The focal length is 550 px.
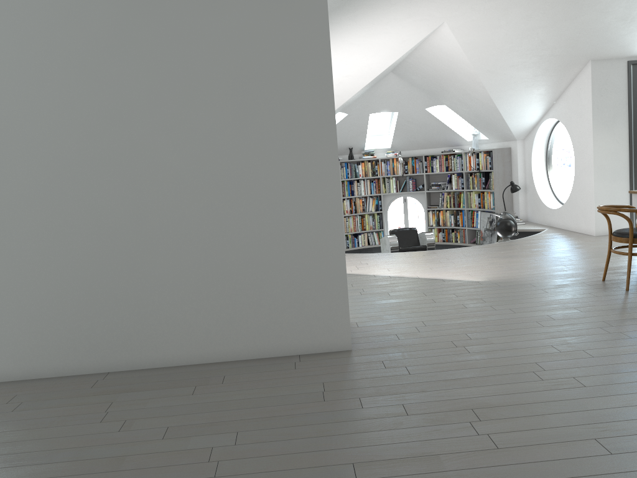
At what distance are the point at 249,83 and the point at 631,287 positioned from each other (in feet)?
12.4

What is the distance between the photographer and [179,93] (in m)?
3.59

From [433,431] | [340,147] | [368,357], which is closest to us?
[433,431]

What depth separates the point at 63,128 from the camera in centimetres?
357

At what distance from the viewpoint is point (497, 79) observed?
7871mm

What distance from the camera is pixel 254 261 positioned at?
146 inches

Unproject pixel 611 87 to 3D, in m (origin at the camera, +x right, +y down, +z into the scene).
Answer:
(4.07, -1.87, 7.66)

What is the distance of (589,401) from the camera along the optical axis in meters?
2.79

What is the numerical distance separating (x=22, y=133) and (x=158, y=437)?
2.15 m

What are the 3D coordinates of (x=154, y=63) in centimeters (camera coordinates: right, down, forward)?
(-106, -102, 356)

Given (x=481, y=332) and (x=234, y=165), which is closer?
(x=234, y=165)

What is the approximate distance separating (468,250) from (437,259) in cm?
70

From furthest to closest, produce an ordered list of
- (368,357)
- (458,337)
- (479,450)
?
(458,337) → (368,357) → (479,450)

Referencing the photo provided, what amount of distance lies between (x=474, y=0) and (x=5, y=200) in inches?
204

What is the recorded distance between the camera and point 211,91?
3596 millimetres

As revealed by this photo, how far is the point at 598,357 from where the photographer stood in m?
3.35

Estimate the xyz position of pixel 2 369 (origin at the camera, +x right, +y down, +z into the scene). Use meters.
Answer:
(-2.12, 0.99, 3.70)

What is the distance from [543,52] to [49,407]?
6.99 meters

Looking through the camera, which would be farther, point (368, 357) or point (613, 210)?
point (613, 210)

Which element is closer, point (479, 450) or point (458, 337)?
point (479, 450)

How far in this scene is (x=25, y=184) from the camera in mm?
3588

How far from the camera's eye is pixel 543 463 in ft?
7.43

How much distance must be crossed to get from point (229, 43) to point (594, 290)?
3.76 meters
